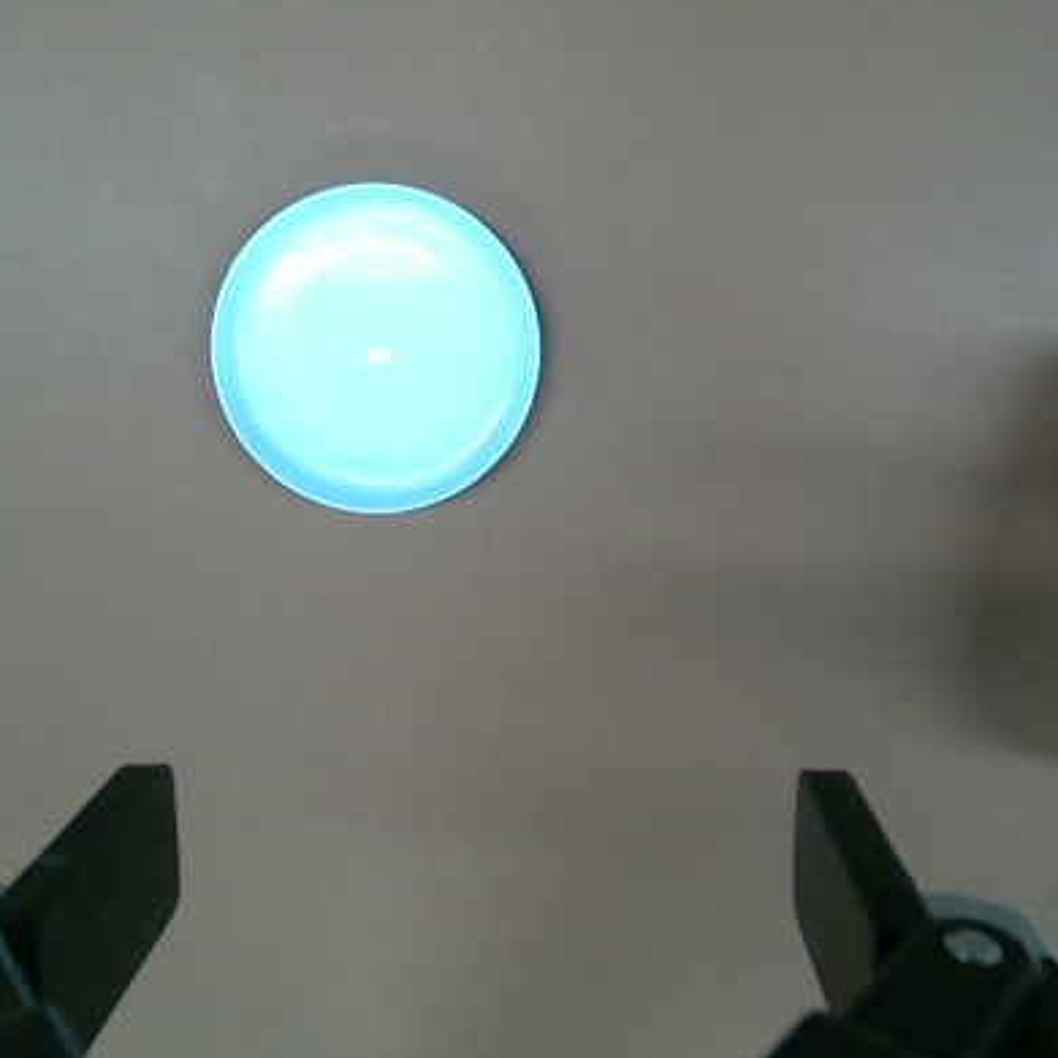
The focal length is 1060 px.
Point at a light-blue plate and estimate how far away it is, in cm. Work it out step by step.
Pixel: (375, 337)
Edge pixels: (212, 348), (538, 348)
Apparent span = 538 − 212 = 326 px
Actual span ≈ 18.6 cm
Distance from the camera = focal length × actual span ÷ apparent span = 1060 × 18.6 ÷ 326 = 60.5 cm
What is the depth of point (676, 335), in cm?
61.1
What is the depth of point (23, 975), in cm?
11.0
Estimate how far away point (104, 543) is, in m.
0.62
